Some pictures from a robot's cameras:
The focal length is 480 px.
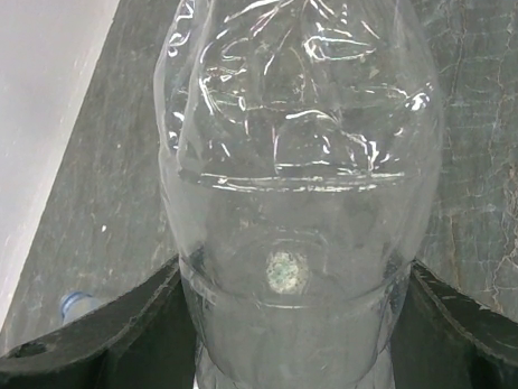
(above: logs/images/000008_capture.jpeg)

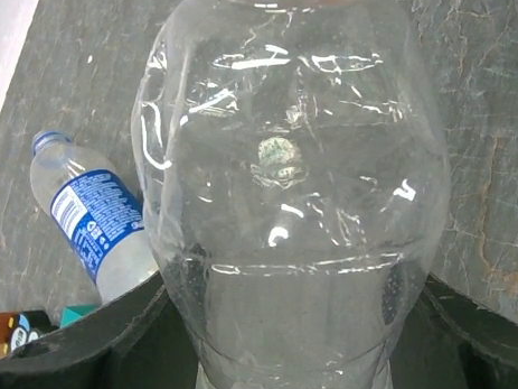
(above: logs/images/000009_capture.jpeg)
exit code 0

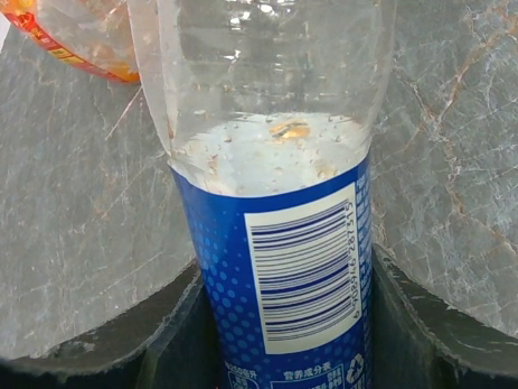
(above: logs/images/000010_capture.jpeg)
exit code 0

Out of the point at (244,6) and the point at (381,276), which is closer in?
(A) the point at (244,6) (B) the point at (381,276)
A

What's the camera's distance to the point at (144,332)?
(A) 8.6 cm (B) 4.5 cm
A

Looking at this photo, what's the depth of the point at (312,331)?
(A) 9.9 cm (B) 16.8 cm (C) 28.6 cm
A

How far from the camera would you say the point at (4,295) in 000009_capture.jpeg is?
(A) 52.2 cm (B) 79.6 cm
A

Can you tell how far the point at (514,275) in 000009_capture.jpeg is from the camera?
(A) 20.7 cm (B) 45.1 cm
A

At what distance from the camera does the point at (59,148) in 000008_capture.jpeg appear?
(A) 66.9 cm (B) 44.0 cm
A

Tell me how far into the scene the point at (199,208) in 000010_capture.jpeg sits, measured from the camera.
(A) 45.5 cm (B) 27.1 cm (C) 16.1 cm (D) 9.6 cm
D

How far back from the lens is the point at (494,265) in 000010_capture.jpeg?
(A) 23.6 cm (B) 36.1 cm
A

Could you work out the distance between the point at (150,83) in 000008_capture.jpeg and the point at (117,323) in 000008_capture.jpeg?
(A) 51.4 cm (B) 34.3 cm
A

